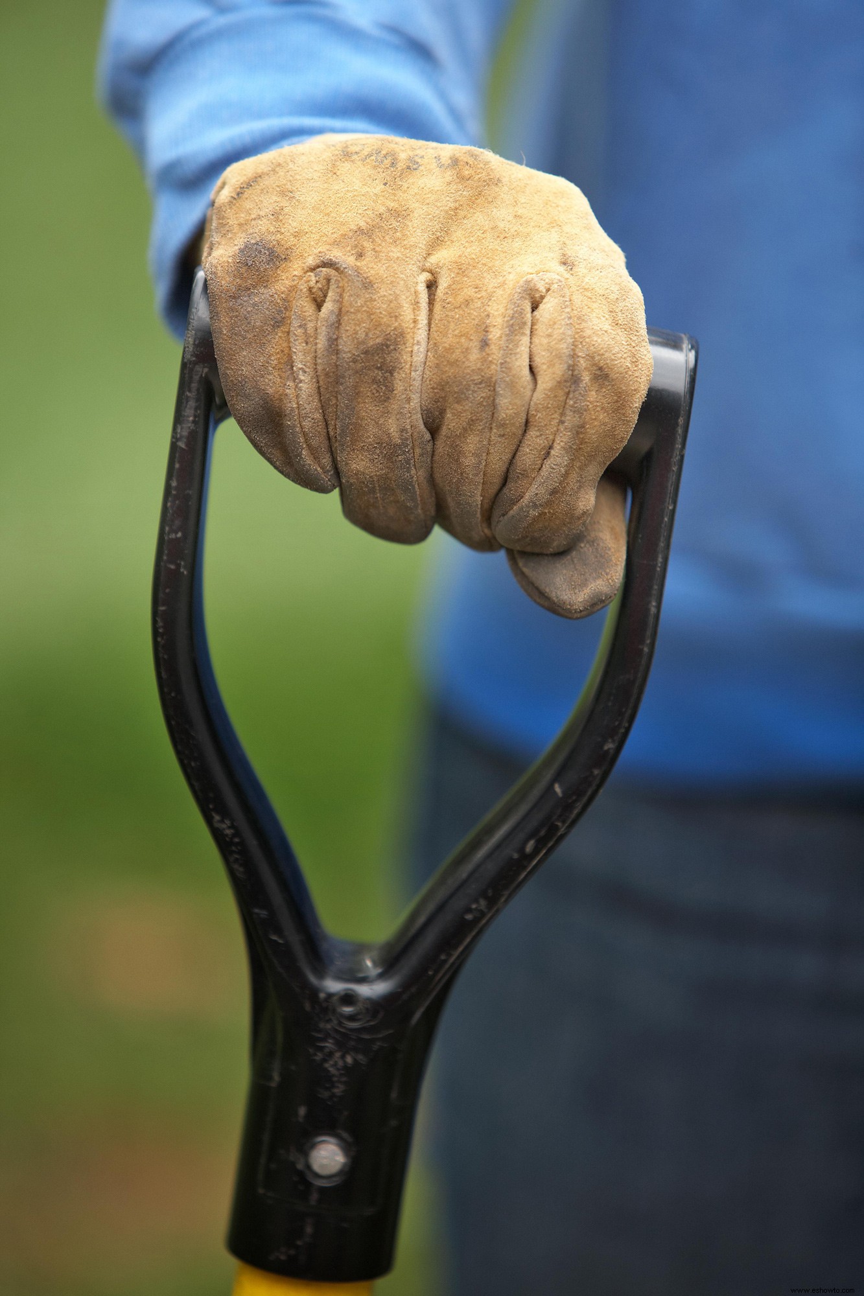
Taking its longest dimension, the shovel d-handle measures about 26.1 cm.
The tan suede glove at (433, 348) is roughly 12.5 cm across.
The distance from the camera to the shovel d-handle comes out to 48.0 cm.
